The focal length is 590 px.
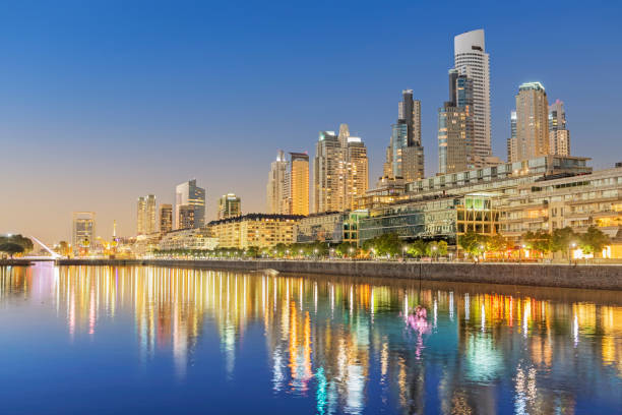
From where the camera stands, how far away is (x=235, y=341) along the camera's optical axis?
46531mm

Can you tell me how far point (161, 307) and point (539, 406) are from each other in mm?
55057

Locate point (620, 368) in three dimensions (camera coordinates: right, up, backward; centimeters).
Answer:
(1811, -943, -3456)

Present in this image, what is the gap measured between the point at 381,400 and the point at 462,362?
10193 millimetres

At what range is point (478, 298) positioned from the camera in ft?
258

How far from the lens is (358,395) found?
2947cm

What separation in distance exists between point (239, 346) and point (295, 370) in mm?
10023

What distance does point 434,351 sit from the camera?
40.5m

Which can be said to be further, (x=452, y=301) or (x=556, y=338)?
(x=452, y=301)

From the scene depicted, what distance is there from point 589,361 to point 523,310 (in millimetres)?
27391

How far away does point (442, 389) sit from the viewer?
99.7 ft

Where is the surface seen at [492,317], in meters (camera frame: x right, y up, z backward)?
(17.86, -10.85, -58.12)

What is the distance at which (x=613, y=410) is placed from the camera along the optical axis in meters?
26.8

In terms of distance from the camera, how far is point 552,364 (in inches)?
1412

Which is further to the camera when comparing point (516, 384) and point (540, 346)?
point (540, 346)

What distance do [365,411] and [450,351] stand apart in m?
15.5

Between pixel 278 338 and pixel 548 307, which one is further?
pixel 548 307

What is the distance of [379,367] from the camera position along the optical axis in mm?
35562

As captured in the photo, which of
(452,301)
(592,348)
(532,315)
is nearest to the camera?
(592,348)

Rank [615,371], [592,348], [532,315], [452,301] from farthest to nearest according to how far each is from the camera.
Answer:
1. [452,301]
2. [532,315]
3. [592,348]
4. [615,371]

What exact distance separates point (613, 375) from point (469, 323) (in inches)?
842

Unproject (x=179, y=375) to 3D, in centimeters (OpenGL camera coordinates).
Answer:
(-786, -1005, -3528)

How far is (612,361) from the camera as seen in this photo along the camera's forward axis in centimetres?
3656
